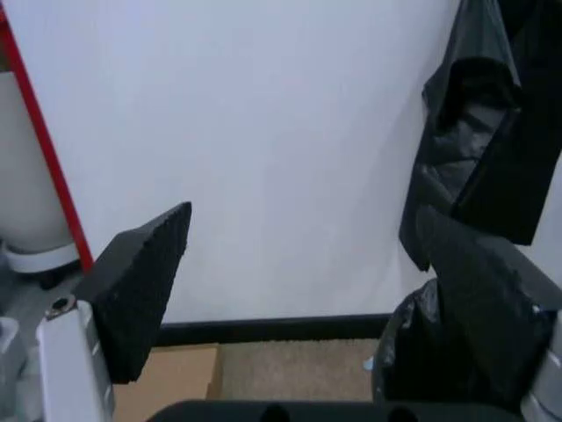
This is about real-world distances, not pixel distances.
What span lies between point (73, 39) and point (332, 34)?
1.374 feet

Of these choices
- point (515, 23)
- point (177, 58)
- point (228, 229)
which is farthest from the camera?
point (228, 229)

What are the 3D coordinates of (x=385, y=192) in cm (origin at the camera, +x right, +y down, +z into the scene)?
(18.3, -2.4, 48.4)

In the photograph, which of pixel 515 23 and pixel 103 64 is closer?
pixel 515 23

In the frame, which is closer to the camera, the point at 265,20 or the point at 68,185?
the point at 265,20

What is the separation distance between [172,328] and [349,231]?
41.5 cm

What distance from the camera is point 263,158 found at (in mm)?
483

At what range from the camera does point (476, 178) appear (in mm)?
423

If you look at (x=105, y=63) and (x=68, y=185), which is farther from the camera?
(x=68, y=185)

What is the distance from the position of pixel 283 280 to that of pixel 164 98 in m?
0.322

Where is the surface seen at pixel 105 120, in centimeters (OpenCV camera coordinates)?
(-30.5, -12.2, 49.9)

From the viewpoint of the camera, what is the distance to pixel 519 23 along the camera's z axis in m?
0.368

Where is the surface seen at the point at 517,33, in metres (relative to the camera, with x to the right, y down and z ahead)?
(0.318, -0.177, 0.375)

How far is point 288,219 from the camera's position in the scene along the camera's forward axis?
0.512 m

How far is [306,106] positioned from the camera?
451mm

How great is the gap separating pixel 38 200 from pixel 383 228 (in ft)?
2.607

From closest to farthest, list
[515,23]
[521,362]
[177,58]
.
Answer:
[521,362], [515,23], [177,58]

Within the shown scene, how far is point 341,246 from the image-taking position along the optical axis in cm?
51.7

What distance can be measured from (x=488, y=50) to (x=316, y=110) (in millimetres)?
226

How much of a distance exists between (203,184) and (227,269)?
0.135m

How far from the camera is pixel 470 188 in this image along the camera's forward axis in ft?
1.409

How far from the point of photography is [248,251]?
0.540 m

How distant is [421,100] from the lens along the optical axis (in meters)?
0.440
